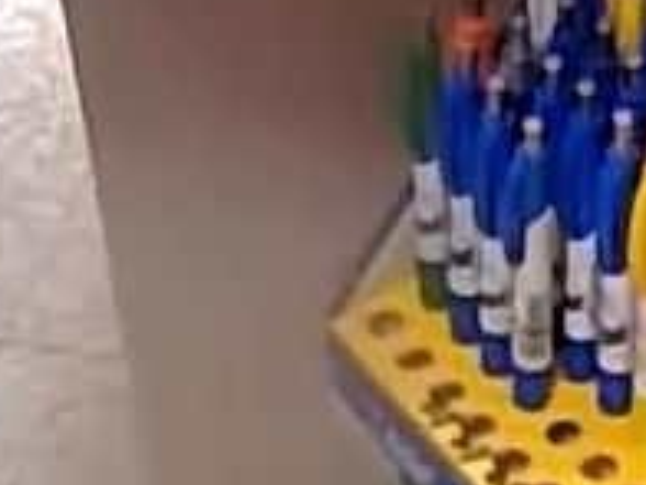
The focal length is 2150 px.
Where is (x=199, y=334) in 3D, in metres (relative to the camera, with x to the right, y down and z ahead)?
(-0.057, 0.043, 0.993)

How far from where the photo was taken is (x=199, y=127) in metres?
0.93

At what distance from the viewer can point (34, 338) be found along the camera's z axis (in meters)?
1.40

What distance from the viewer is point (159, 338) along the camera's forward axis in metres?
1.00

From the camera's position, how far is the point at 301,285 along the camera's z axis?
3.189 ft

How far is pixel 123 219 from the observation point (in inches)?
36.25

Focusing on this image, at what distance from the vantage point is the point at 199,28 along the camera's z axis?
901 millimetres

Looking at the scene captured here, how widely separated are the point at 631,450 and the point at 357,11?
338mm

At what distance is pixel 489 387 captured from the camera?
61.3 centimetres

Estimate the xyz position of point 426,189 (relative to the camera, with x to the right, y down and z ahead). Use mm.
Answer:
(29, -15, 609)

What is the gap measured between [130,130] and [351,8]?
0.11m

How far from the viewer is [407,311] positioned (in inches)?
25.17

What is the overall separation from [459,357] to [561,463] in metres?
0.05

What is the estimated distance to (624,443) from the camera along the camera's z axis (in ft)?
1.95

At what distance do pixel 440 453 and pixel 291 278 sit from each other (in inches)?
14.88

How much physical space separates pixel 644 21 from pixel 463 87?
5.2cm

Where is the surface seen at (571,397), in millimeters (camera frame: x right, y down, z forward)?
(70, 44, 603)
